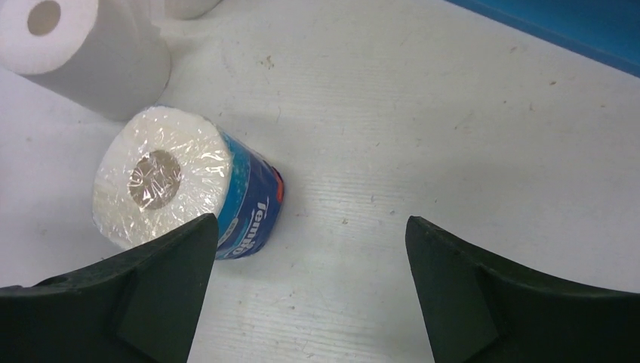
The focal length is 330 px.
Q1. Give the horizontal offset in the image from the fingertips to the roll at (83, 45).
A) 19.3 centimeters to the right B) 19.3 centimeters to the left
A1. B)

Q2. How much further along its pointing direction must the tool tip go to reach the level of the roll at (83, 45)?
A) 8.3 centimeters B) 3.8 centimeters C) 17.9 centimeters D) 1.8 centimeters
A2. C)

